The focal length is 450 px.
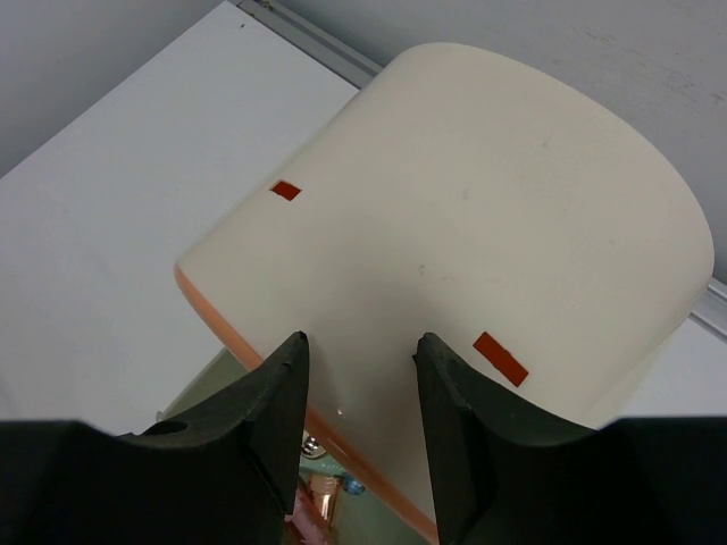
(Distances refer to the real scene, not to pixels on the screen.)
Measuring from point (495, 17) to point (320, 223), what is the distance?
1.079 feet

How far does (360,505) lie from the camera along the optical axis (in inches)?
13.28

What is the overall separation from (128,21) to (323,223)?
0.665m

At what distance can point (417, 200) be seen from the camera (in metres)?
0.169

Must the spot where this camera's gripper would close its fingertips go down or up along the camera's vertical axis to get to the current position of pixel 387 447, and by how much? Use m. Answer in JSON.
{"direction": "down", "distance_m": 0.033}

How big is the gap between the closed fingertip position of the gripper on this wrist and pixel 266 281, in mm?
44

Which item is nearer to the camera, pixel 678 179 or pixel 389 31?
pixel 678 179

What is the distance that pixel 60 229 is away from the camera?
0.525 metres

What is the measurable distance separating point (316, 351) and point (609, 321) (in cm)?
10.6

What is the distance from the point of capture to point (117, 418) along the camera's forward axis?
0.424m

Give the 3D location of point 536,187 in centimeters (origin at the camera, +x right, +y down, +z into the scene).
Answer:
(6.3, -3.4, 16.9)

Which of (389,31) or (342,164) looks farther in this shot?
(389,31)

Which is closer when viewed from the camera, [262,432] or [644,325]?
[262,432]

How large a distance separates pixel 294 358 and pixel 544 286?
0.305ft

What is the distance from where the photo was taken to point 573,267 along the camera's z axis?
16.2 centimetres

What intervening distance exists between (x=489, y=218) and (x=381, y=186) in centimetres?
4.3

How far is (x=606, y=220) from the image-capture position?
16.5 centimetres

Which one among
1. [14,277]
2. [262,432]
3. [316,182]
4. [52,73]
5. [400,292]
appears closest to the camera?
[262,432]

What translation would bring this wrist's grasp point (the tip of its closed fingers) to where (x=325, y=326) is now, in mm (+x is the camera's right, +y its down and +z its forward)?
(-13, -5, 8)

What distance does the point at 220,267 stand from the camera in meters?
0.171

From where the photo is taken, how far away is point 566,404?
15.6 centimetres

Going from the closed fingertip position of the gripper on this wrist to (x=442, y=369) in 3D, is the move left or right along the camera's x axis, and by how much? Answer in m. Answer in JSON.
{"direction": "right", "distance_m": 0.020}

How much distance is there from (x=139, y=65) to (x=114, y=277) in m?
0.386

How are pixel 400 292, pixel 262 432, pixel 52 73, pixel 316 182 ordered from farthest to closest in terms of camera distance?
pixel 52 73
pixel 316 182
pixel 400 292
pixel 262 432

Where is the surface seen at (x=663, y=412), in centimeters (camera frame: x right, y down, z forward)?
(23.1, 10.7, 35.0)

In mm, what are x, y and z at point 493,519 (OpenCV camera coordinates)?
(18, 35, 64)

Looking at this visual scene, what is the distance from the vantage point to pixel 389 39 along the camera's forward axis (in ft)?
1.723
